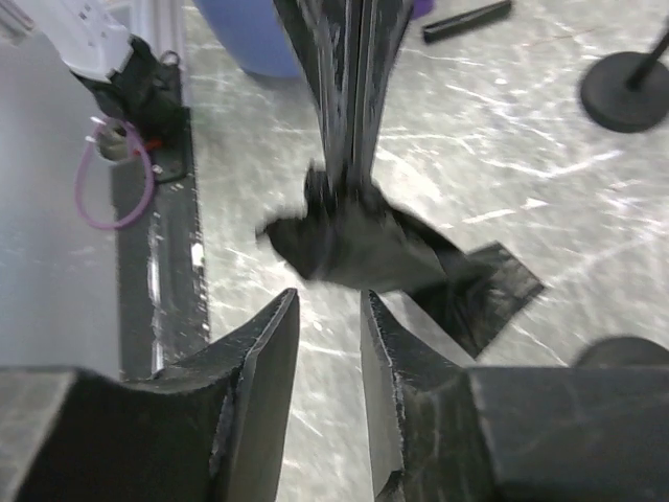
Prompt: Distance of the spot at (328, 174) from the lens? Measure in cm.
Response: Approximately 12.4 centimeters.

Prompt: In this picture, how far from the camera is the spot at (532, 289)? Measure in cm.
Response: Approximately 46.0 centimeters.

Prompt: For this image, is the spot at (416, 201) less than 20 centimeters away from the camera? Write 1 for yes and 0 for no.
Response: 0

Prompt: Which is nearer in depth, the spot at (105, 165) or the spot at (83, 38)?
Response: The spot at (83, 38).

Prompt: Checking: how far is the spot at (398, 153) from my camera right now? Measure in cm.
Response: Approximately 53.6 centimeters.

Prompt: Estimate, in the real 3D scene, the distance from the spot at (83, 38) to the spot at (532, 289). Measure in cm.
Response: Approximately 54.8 centimeters.

